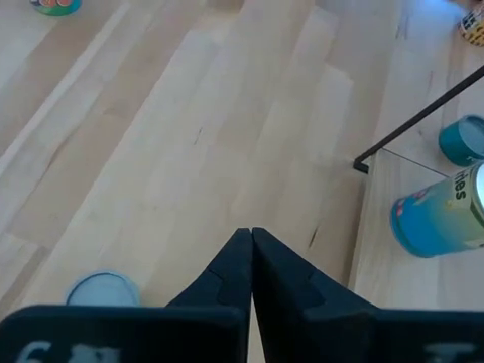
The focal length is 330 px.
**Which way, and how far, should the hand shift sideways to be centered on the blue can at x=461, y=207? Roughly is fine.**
To line the gripper up with the blue can at x=461, y=207, it needs to move 19 cm to the right.

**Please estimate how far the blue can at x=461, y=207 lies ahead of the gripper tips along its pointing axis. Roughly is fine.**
The along-axis distance from the fingertips to the blue can at x=461, y=207 works out to 15 cm.

